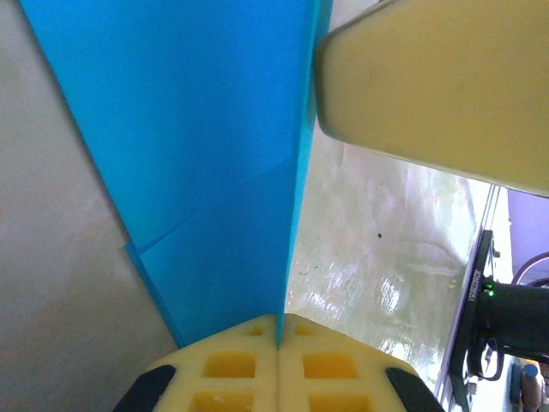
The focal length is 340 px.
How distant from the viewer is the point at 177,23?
0.06 meters

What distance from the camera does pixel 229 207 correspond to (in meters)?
0.08

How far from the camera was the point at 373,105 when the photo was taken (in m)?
0.05

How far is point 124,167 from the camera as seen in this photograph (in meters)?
0.07

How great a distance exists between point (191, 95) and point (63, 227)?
0.114 ft

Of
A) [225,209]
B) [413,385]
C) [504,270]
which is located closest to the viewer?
[413,385]

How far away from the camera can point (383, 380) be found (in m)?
0.06

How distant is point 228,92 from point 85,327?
54 millimetres

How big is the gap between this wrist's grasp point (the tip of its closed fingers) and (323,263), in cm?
3.8

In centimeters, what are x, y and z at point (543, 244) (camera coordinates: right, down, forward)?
(48.0, 6.9, 59.6)

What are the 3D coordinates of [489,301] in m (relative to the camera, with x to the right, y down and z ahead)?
(0.212, 0.095, 0.329)

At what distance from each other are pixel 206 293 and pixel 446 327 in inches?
10.37

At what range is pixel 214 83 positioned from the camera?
6.8 centimetres

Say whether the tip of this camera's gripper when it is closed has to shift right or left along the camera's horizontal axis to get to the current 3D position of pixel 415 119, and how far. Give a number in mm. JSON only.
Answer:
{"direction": "right", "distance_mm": 18}

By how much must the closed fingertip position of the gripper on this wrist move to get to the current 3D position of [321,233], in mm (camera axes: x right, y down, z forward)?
(16, -20, 32)

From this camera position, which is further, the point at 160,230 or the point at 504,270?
the point at 504,270

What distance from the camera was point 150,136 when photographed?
0.07 m

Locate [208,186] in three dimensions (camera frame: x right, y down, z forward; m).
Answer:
(-0.015, -0.004, 0.075)

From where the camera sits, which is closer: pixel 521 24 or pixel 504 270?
pixel 521 24

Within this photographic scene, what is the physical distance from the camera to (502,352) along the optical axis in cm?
32.5

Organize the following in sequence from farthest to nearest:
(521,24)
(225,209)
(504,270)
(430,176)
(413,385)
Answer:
(504,270), (430,176), (225,209), (413,385), (521,24)

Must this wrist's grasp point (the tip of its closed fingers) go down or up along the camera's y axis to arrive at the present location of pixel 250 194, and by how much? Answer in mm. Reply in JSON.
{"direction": "up", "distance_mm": 32}

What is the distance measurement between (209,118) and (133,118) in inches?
0.59

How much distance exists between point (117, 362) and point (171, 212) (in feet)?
0.11

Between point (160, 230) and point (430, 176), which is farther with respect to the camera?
point (430, 176)

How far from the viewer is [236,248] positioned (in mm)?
82

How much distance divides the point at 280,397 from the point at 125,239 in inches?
1.68
